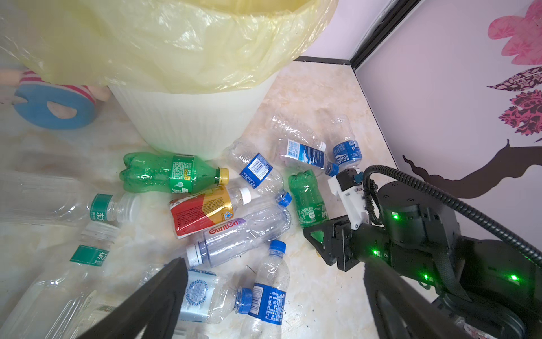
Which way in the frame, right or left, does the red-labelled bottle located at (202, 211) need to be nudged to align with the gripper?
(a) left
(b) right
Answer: b
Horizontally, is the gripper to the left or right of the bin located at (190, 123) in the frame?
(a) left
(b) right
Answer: b
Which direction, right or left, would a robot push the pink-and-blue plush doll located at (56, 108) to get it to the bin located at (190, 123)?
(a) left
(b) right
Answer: b
